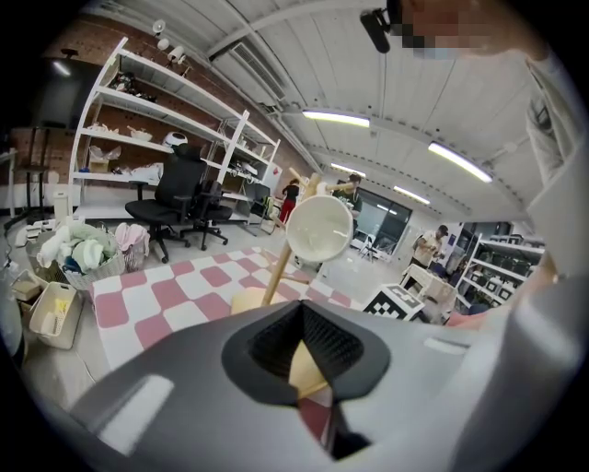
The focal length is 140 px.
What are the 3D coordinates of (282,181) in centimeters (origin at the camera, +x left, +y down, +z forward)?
(44.0, -172.1, 428.0)

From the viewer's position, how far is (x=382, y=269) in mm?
3908

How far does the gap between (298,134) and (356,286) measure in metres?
4.398

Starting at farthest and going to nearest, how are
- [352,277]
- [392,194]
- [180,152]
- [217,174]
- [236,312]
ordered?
[392,194], [352,277], [217,174], [180,152], [236,312]

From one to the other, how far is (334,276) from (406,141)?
297.6 centimetres

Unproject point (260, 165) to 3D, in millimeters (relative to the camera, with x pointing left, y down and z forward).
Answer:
(745, -1482, 2746)

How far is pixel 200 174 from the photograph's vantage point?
1.291 metres

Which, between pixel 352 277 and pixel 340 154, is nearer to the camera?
pixel 352 277

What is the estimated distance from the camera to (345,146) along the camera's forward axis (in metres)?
3.384

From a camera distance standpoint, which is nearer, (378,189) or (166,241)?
(166,241)

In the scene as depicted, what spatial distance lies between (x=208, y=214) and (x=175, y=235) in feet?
1.665

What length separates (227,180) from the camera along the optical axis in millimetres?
2649

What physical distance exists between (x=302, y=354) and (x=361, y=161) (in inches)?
184.03

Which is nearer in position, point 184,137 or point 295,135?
point 184,137

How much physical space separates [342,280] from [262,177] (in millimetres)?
2537

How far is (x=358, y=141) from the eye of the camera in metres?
2.880

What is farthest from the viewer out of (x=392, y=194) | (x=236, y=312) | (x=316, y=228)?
(x=392, y=194)

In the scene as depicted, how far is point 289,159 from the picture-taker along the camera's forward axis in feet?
13.519

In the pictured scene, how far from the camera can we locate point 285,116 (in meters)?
2.919

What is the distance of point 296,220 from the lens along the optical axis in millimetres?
223

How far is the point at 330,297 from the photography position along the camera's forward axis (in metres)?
0.480

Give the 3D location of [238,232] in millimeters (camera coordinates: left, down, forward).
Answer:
(1039, -37, 2429)

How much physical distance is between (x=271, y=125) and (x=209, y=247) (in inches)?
125.16
